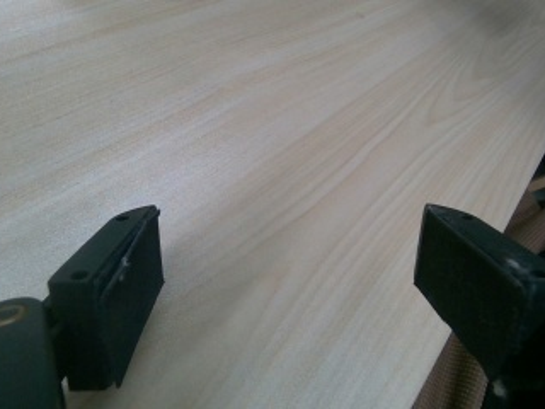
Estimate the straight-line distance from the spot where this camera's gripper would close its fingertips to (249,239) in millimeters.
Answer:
30

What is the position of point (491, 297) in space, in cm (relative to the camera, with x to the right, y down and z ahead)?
(4.2, 1.8, 7.2)

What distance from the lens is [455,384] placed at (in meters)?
0.229

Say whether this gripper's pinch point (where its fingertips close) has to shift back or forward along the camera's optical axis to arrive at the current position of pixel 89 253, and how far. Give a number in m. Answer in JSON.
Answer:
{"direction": "back", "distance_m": 0.044}

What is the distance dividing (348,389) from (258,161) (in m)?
0.094

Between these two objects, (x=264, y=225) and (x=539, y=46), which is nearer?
(x=264, y=225)

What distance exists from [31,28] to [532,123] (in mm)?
316

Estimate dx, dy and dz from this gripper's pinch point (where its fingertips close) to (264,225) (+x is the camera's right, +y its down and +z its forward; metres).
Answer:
(-0.007, 0.001, 0.032)

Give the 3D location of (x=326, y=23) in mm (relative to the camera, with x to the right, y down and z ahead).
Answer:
(31, -106, 218)

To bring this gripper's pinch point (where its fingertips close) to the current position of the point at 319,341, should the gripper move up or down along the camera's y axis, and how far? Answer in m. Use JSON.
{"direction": "down", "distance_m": 0.043}

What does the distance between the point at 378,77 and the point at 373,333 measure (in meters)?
0.145

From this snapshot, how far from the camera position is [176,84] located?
0.154m

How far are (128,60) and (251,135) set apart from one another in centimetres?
5.9

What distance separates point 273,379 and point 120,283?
75 mm

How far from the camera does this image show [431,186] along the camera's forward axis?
0.200 metres

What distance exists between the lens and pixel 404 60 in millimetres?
238

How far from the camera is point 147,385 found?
0.107 meters

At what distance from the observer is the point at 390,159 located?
19.4cm

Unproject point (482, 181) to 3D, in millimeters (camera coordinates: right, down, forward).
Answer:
(123, -13, 222)

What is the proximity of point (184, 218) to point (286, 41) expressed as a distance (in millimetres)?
118

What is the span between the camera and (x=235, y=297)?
5.08 inches

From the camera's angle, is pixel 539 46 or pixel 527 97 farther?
pixel 539 46

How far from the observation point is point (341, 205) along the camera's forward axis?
167 millimetres

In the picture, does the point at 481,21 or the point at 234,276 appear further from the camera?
the point at 481,21

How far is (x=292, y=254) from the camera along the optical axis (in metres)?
0.146

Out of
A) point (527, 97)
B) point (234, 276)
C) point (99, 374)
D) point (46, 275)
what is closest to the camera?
point (99, 374)

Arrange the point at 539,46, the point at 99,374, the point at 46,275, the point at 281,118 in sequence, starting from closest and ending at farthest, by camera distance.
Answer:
1. the point at 99,374
2. the point at 46,275
3. the point at 281,118
4. the point at 539,46
